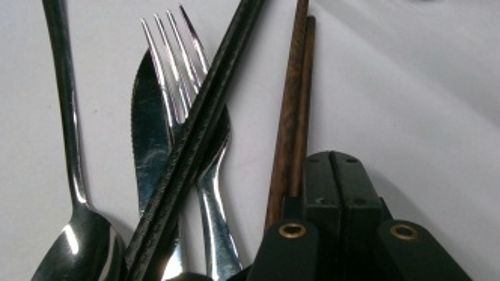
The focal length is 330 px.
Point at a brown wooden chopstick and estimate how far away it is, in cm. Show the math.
Position in the image: (292, 117)
Edges: (281, 110), (308, 114)
Span in the image = √((308 − 281)² + (114 − 110)²) = 27 px
Physical span ≈ 1.0 cm
Depth = focal length × physical span ÷ span in the image = 330 × 1.0 ÷ 27 = 12.2 cm
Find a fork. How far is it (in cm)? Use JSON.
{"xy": [175, 80], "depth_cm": 13.7}
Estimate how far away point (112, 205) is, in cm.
12.0
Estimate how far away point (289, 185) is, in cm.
9.7
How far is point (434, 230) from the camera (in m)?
0.104
